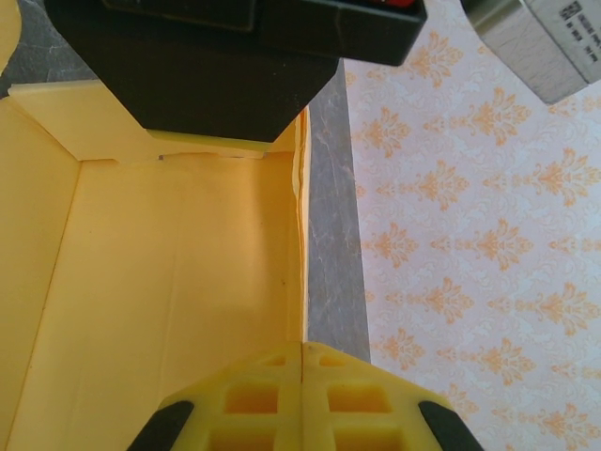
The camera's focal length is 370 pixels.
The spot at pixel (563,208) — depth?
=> 38.1cm.
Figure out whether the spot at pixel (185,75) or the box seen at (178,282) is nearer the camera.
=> The spot at pixel (185,75).
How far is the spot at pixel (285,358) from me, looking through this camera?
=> 8.2cm.
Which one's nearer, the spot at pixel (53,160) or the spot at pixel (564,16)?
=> The spot at pixel (564,16).
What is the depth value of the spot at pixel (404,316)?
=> 48.1cm.
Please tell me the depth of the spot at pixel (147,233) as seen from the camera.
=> 14.9cm.
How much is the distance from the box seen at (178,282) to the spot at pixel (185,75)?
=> 8.7cm.
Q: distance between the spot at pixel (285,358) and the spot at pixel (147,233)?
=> 9.4cm.
